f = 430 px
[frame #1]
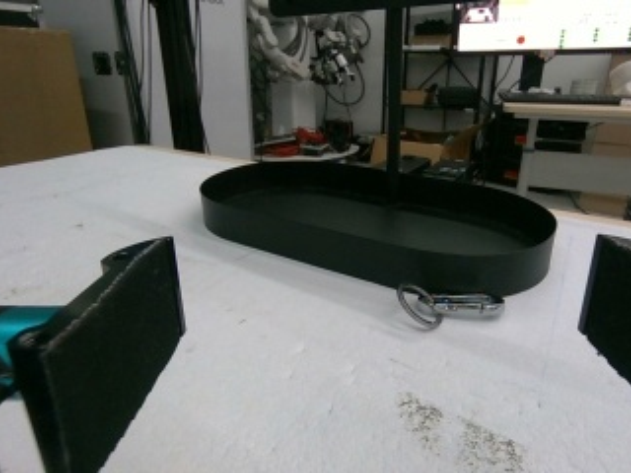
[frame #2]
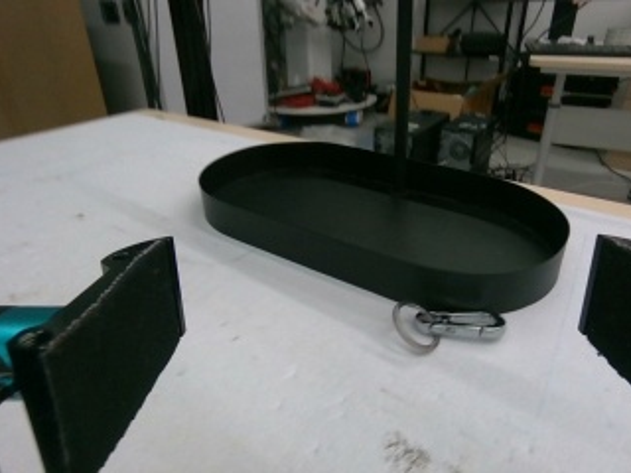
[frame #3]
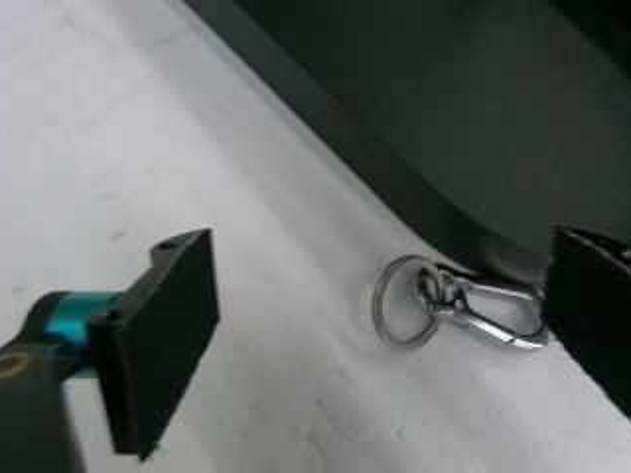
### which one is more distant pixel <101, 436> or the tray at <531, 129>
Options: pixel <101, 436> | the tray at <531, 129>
the tray at <531, 129>

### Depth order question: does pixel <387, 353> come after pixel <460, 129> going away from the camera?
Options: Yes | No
No

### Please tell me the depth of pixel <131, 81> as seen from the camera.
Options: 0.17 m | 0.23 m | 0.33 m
0.17 m

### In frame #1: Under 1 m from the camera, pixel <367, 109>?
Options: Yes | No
No

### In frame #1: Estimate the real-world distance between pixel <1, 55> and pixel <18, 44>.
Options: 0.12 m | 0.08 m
0.08 m

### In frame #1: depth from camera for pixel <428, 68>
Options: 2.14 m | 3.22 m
3.22 m

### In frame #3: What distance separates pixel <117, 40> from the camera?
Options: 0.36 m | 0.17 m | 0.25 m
0.17 m

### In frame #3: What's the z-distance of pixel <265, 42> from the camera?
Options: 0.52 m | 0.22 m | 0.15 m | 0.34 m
0.15 m

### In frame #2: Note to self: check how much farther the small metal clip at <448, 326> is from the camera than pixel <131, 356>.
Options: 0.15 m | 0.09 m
0.15 m

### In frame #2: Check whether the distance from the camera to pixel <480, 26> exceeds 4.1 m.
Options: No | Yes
No

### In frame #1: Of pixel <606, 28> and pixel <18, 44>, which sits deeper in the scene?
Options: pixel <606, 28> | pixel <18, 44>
pixel <18, 44>

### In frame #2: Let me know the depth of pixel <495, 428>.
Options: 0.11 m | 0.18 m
0.18 m

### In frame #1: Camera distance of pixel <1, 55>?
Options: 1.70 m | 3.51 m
1.70 m

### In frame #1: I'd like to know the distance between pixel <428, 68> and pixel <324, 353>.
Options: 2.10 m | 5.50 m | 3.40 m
3.40 m

